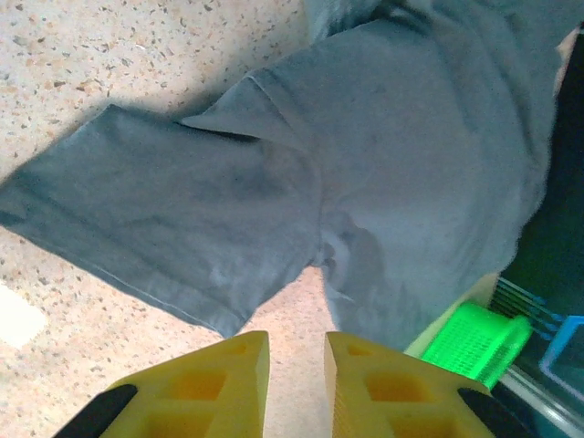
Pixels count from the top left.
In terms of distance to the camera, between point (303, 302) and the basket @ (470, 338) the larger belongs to the basket @ (470, 338).
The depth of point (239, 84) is 8 in.
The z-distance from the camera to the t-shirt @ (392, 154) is 12 in.
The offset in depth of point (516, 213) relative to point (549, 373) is -7 in.
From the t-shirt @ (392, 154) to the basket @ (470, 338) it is 19 in.
